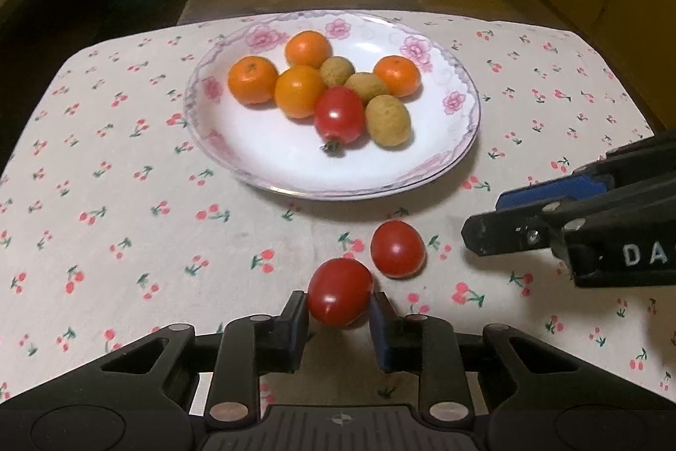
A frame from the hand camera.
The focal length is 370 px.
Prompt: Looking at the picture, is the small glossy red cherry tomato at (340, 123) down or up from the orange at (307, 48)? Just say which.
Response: down

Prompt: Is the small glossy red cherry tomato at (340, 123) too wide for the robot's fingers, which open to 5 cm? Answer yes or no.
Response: No

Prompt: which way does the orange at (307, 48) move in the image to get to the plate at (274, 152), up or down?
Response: down

